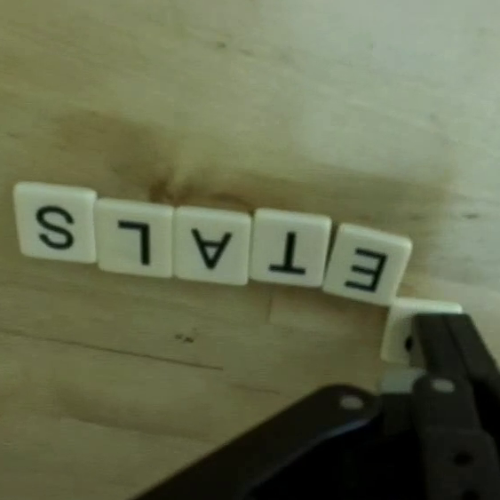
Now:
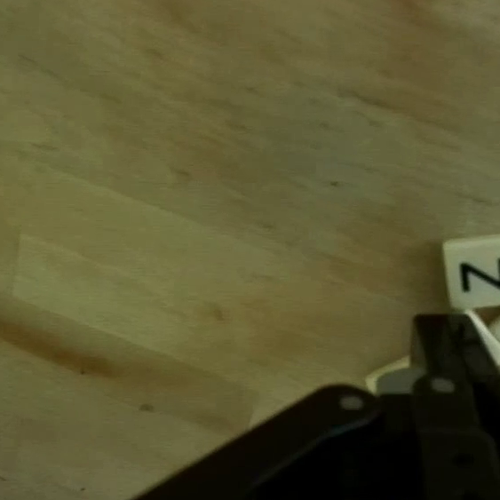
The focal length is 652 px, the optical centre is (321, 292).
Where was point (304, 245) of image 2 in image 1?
out of view
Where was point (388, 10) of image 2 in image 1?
out of view
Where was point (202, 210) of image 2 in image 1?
out of view
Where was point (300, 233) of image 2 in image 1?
out of view
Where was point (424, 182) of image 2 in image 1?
out of view
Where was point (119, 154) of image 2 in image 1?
out of view
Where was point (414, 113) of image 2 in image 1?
out of view
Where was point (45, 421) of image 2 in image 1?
out of view
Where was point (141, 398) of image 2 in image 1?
out of view
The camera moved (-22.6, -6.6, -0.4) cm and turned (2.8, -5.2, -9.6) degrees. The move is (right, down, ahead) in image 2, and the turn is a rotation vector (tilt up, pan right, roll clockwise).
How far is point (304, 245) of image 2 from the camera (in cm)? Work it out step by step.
In image 1: out of view, so can't triangulate
Depth by eye ≈ 17.6 cm
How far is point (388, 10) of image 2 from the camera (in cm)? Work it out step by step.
In image 1: out of view, so can't triangulate
Depth by eye ≈ 14.7 cm
